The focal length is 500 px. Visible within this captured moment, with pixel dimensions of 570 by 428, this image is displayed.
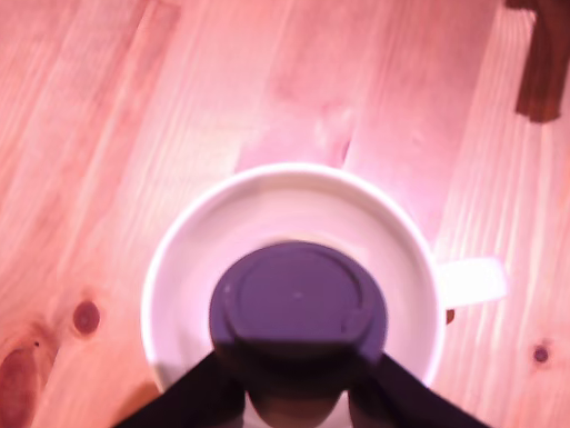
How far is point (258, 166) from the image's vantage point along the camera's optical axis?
0.23 m

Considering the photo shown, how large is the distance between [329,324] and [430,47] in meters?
0.19

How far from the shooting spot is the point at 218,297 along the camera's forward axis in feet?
0.30

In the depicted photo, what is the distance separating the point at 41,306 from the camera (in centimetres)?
21.3

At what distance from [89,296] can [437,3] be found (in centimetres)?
20.7

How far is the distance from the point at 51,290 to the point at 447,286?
6.37 inches

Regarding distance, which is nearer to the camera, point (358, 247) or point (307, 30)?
point (358, 247)

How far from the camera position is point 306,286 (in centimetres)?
9.2

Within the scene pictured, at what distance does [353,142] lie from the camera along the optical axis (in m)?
0.23

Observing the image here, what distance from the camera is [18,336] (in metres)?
0.21

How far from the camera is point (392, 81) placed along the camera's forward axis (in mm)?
235

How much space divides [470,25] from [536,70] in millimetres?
36

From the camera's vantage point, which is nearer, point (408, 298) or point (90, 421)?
point (408, 298)

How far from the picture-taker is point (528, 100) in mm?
233

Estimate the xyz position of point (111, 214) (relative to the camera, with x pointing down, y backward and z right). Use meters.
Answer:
(0.000, -0.222, -0.077)

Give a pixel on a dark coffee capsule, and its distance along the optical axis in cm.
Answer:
[298,307], 8.9 cm

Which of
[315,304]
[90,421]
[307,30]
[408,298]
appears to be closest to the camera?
[315,304]

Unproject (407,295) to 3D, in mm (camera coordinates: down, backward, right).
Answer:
(24, -148, 35)
